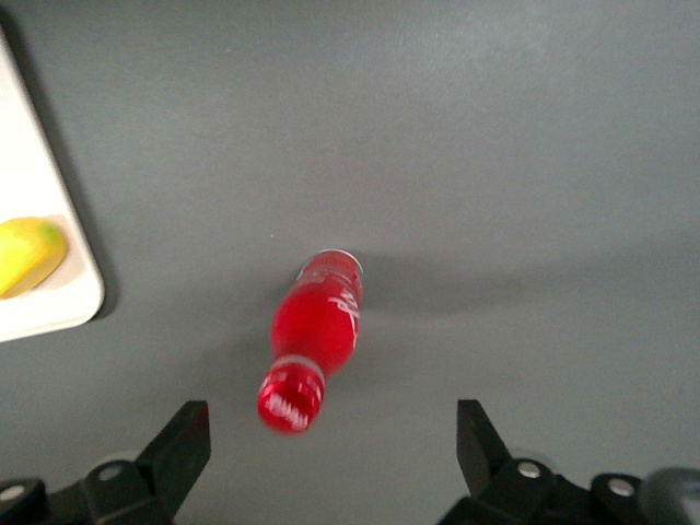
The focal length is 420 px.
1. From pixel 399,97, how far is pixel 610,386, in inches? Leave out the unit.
12.1
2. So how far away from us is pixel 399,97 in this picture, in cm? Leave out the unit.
30.8
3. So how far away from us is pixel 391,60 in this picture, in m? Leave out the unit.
0.302
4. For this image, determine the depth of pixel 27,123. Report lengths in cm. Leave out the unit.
31.3
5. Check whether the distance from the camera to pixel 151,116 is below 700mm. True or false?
True
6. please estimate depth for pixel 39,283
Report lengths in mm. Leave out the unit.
346
